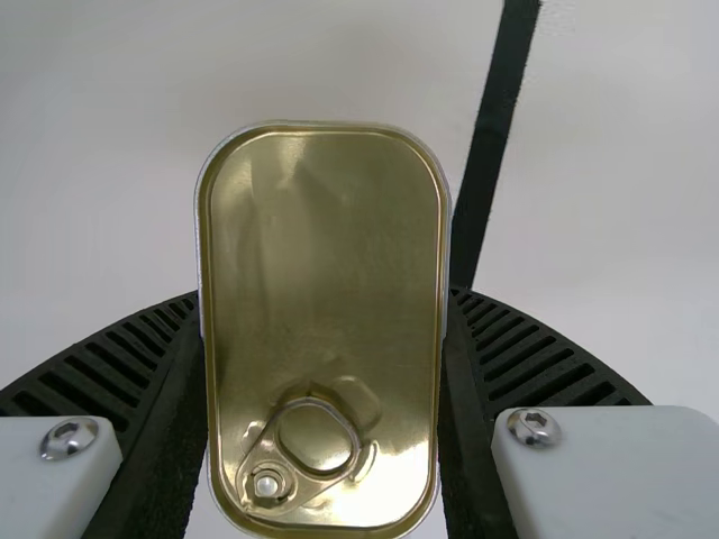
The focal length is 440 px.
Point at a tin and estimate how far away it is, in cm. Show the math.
Pixel: (319, 243)
Edge pixels: (201, 330), (443, 330)
Size in the image = 443 - 201 = 242 px
Actual size ≈ 5.2 cm
Distance = focal length × actual size / size in the image = 440 × 5.2 / 242 = 9.5 cm
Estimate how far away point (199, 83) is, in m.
0.227
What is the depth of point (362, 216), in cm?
9.3
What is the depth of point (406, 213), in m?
0.093
